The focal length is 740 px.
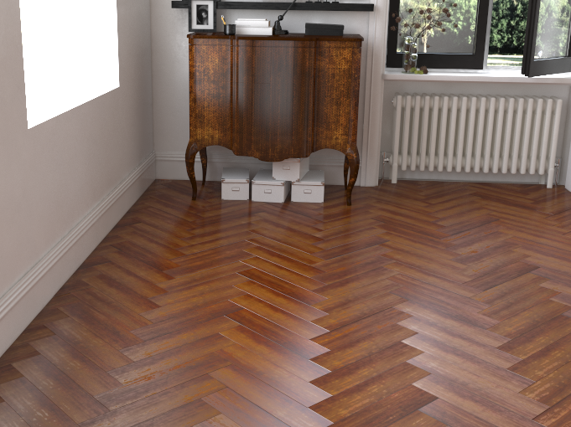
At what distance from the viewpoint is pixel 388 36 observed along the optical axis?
5.97 meters

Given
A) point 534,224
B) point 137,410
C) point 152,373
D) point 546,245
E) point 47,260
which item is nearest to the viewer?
point 137,410

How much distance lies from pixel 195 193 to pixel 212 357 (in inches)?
98.2

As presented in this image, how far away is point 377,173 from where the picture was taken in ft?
19.8

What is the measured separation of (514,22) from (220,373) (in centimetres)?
718

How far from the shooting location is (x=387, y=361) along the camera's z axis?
124 inches

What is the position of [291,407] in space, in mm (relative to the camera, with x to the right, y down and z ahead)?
(21, 721, 2783)

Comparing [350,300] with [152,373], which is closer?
[152,373]

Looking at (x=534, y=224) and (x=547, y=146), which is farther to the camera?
(x=547, y=146)

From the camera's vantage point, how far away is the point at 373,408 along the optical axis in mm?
2793

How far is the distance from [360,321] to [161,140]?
304cm

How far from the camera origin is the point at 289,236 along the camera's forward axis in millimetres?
4732

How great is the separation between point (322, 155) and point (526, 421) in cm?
352

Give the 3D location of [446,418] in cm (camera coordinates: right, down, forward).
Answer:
(58, 75, 275)

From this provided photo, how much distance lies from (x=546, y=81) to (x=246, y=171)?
239cm

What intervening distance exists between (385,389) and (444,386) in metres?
0.24

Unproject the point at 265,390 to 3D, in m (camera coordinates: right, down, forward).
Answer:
(-0.08, 0.69, 2.89)

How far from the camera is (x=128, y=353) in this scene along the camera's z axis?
10.3 feet

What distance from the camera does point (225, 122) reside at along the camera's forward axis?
530 cm

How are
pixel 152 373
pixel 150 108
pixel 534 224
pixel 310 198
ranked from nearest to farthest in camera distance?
pixel 152 373 < pixel 534 224 < pixel 310 198 < pixel 150 108

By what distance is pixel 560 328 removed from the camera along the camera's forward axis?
352cm

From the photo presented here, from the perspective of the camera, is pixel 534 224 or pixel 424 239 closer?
pixel 424 239

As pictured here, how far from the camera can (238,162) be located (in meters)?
6.02
